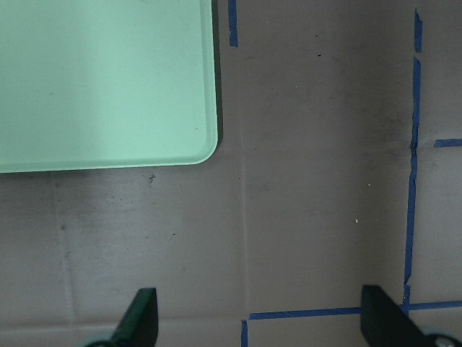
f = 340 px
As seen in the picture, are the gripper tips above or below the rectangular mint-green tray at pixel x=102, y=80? In the picture, the gripper tips are below the rectangular mint-green tray at pixel x=102, y=80.
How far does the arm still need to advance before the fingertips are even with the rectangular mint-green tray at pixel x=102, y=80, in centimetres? About 27.4 cm along the axis.
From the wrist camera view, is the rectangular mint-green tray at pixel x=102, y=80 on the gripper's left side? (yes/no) Yes
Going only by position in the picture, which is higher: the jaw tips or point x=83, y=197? Point x=83, y=197 is higher in the picture.
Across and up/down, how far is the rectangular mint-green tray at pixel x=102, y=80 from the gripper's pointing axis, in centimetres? You'd move 17.8 cm left and 14.8 cm up.
